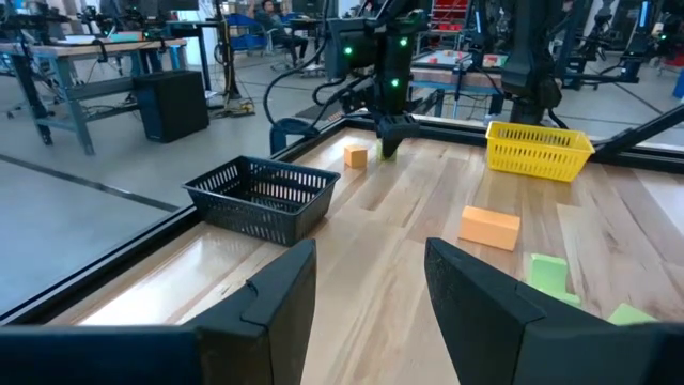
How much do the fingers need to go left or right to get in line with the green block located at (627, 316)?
221mm right
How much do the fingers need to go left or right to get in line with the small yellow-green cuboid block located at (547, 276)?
176mm right
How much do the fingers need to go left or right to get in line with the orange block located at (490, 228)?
150mm right
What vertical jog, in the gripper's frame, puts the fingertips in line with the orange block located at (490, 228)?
109mm down
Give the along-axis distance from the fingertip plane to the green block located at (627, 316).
approximately 134mm
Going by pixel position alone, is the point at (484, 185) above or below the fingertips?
above
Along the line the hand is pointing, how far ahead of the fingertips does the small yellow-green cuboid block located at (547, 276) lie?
approximately 175mm
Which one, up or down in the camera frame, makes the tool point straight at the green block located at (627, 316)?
down
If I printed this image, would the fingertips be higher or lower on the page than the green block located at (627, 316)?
higher
